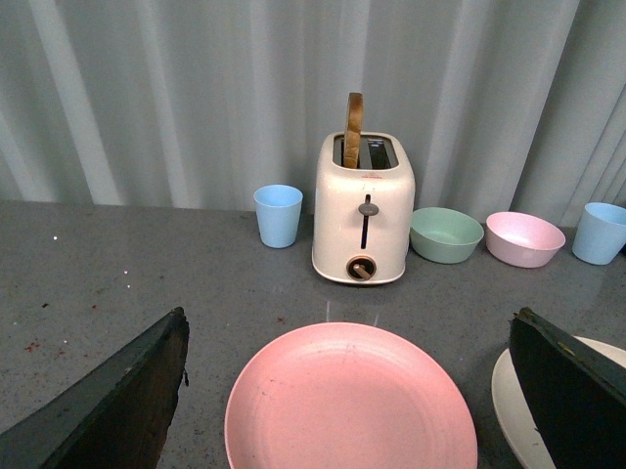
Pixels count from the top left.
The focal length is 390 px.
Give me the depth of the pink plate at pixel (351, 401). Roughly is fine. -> 404 millimetres
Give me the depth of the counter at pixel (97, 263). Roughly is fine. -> 600 millimetres
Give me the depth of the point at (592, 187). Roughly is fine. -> 681 millimetres
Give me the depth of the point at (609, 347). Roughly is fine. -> 444 millimetres
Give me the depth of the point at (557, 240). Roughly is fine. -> 632 millimetres
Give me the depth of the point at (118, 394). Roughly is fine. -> 68 millimetres
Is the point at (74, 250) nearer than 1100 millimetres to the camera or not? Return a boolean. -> true
